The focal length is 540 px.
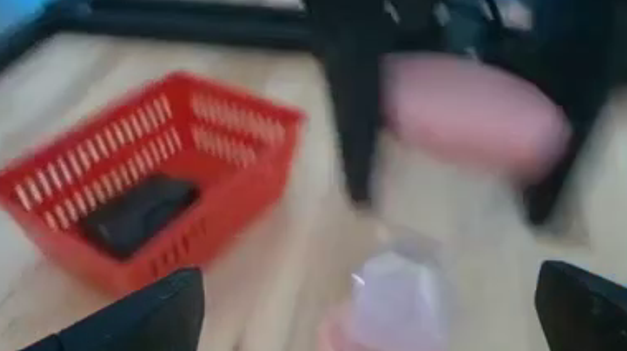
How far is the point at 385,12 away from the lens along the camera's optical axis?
0.114m

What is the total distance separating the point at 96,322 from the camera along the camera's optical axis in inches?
3.06

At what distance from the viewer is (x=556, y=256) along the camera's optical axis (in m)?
0.314

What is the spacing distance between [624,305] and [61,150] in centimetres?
30.7

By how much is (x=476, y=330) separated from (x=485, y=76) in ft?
0.599

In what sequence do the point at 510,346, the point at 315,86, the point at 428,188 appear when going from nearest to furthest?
the point at 510,346 → the point at 428,188 → the point at 315,86

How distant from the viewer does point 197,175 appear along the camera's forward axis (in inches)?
14.74

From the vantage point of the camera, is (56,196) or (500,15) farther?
(500,15)

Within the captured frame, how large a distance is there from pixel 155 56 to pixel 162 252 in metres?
0.317

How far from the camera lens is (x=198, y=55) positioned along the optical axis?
1.715ft

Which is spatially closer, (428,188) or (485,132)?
(485,132)

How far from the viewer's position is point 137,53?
527mm

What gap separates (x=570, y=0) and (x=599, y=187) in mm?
268

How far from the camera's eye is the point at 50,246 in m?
0.284

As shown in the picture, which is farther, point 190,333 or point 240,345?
point 240,345

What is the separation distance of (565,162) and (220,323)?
8.10 inches

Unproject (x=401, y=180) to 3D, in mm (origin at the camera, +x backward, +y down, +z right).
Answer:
(-372, 4, 62)

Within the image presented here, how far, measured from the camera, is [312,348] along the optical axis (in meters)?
0.267

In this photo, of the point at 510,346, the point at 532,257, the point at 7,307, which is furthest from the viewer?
the point at 532,257

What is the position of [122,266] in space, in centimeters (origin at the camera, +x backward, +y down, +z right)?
(-23.9, 4.1, -8.5)

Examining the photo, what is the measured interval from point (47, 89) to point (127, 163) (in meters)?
0.175

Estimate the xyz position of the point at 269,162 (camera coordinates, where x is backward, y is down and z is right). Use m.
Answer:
(-0.317, -0.008, -0.025)

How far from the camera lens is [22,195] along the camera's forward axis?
29.8cm
